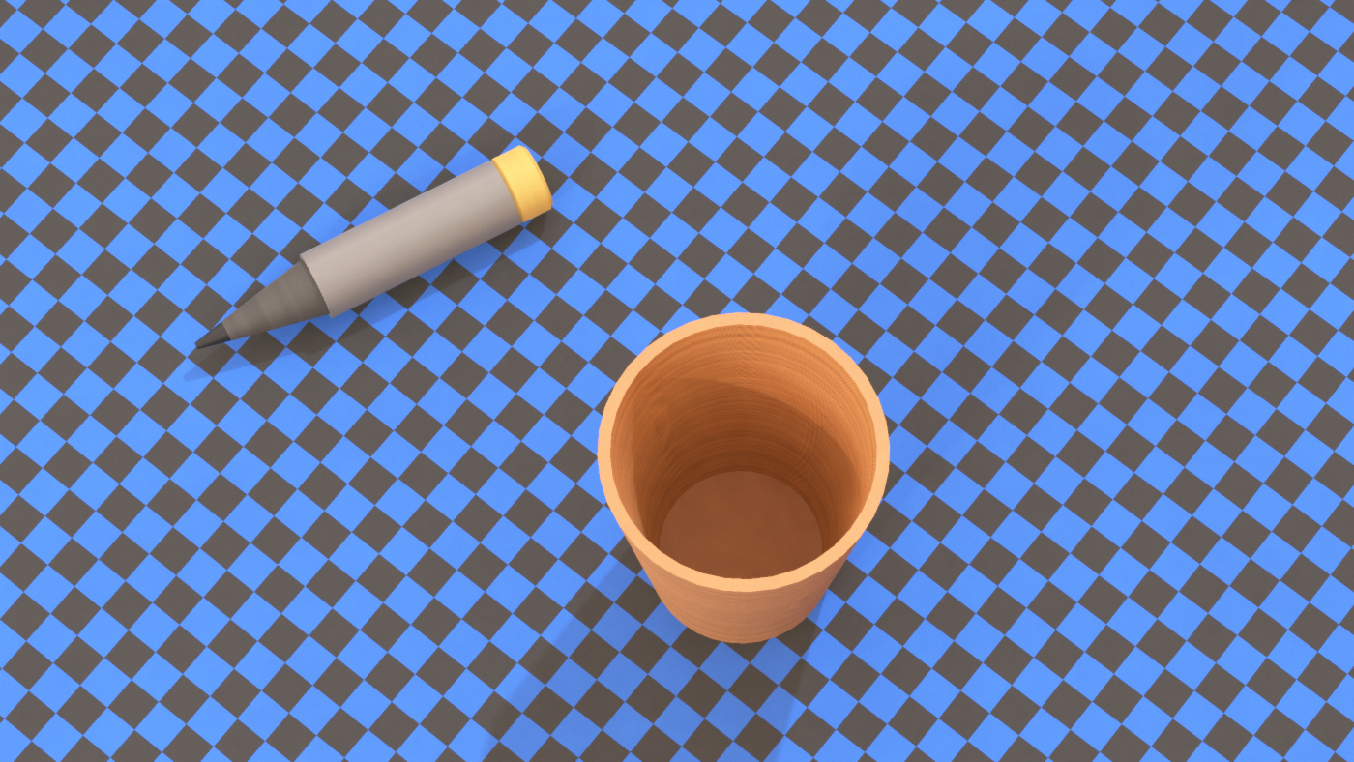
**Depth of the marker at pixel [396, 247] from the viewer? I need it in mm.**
921 mm from the camera.

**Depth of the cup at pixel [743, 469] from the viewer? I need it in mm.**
915 mm from the camera.

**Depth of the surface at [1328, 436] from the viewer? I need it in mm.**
922 mm from the camera.

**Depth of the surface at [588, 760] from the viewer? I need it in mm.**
896 mm from the camera.

